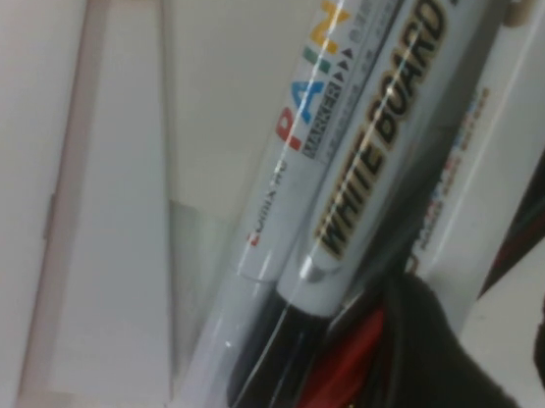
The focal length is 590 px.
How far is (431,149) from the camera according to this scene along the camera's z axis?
0.142 metres

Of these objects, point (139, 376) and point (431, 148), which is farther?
point (139, 376)

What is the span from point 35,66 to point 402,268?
101 millimetres

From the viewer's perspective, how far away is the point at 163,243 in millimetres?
160

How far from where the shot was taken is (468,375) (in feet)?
0.256

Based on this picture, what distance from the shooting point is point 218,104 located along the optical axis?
0.154 meters

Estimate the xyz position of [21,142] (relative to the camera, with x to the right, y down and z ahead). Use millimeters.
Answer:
(-63, -15, 147)

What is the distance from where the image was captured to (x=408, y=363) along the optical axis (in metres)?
0.082

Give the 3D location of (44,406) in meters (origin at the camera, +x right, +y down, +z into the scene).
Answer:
(-0.071, 0.063, 0.183)

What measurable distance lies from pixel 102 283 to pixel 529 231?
4.42 inches

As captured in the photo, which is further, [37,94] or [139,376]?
[139,376]

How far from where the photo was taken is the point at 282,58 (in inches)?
5.87

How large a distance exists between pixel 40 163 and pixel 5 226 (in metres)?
0.020

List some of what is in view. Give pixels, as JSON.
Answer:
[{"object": "thinner PAINT marker", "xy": [302, 129]}]

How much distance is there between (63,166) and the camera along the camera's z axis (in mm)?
153

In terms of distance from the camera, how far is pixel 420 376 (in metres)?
0.078

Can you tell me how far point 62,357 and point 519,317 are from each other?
0.430 feet
